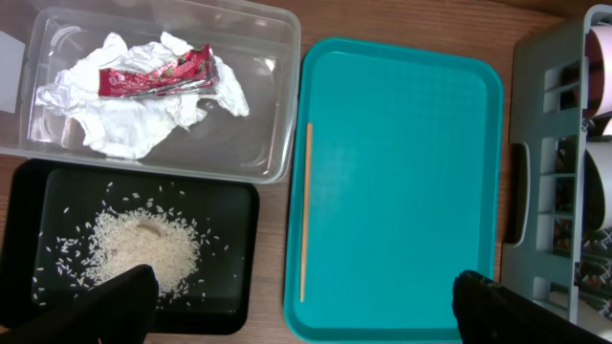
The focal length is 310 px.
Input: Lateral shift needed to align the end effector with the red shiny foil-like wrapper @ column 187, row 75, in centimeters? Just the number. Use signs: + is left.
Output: +14.1
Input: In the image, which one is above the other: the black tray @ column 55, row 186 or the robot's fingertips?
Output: The black tray @ column 55, row 186.
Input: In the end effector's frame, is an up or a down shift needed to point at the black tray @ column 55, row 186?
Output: down
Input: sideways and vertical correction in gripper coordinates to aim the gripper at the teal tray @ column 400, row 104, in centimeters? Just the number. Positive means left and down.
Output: [-13.4, +3.7]
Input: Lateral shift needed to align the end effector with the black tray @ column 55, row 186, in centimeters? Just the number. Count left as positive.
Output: +30.9
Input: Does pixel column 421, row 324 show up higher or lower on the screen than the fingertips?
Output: Lower.
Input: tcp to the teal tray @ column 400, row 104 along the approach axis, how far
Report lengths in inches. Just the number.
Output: 15.0
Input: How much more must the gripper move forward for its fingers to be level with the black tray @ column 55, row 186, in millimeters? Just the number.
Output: 259
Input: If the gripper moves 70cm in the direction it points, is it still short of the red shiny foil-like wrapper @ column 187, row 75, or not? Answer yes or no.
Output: No.
